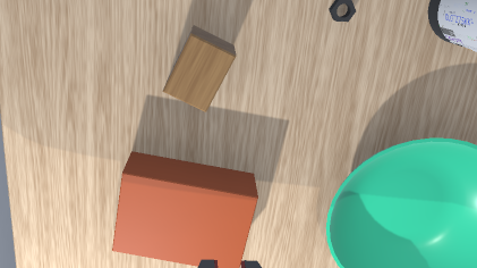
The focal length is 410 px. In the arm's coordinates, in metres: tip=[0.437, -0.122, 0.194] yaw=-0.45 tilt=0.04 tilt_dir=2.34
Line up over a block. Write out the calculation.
Block: pixel (199, 68)
Where the gripper would land: (219, 75)
Error right in the image ≈ -0.015 m
Error up in the image ≈ 0.016 m
Image right, in the arm's axes = (cos(yaw), sin(yaw)) = (cos(-0.45), sin(-0.45)) = (0.900, -0.435)
Image up, in the arm's axes = (-sin(yaw), cos(yaw)) = (0.435, 0.900)
Move = error right · image right + error up · image up = -0.015 · (0.900, -0.435) + 0.016 · (0.435, 0.900) = (-0.007, 0.021) m
New position = tip + move = (0.437, -0.122) + (-0.007, 0.021) = (0.430, -0.101) m
Length of the move = √((-0.007)² + 0.021²) = 0.022 m
Lined up to begin with (within 0.02 m)? 0.022 ≥ 0.02, so no
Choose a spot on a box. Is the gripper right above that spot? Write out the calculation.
Box: pixel (184, 211)
Where the gripper would land: (219, 75)
Error right in the image ≈ -0.027 m
Error up in the image ≈ -0.105 m
Image right, in the arm's axes = (cos(yaw), sin(yaw)) = (cos(-0.45), sin(-0.45)) = (0.900, -0.435)
Image up, in the arm's axes = (-sin(yaw), cos(yaw)) = (0.435, 0.900)
Move = error right · image right + error up · image up = -0.027 · (0.900, -0.435) + (-0.105) · (0.435, 0.900) = (-0.070, -0.083) m
New position = tip + move = (0.437, -0.122) + (-0.070, -0.083) = (0.367, -0.205) m
Length of the move = √((-0.070)² + (-0.083)²) = 0.109 m
Lined up (within 0.02 m)? 0.109 ≥ 0.02, so no
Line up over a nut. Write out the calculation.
Nut: pixel (348, 13)
Where the gripper would land: (219, 75)
Error right in the image ≈ 0.096 m
Error up in the image ≈ 0.052 m
Image right, in the arm's axes = (cos(yaw), sin(yaw)) = (cos(-0.45), sin(-0.45)) = (0.900, -0.435)
Image up, in the arm's axes = (-sin(yaw), cos(yaw)) = (0.435, 0.900)
Move = error right · image right + error up · image up = 0.096 · (0.900, -0.435) + 0.052 · (0.435, 0.900) = (0.109, 0.005) m
New position = tip + move = (0.437, -0.122) + (0.109, 0.005) = (0.546, -0.117) m
Length of the move = √(0.109² + 0.005²) = 0.109 m
Lined up to begin with (within 0.02 m)? 0.109 ≥ 0.02, so no
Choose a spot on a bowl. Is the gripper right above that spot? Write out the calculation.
Bowl: pixel (424, 217)
Where the gripper would land: (219, 75)
Error right in the image ≈ 0.187 m
Error up in the image ≈ -0.126 m
Image right, in the arm's axes = (cos(yaw), sin(yaw)) = (cos(-0.45), sin(-0.45)) = (0.900, -0.435)
Image up, in the arm's axes = (-sin(yaw), cos(yaw)) = (0.435, 0.900)
Move = error right · image right + error up · image up = 0.187 · (0.900, -0.435) + (-0.126) · (0.435, 0.900) = (0.113, -0.195) m
New position = tip + move = (0.437, -0.122) + (0.113, -0.195) = (0.550, -0.317) m
Length of the move = √(0.113² + (-0.195)²) = 0.225 m
Lined up (within 0.02 m)? 0.225 ≥ 0.02, so no
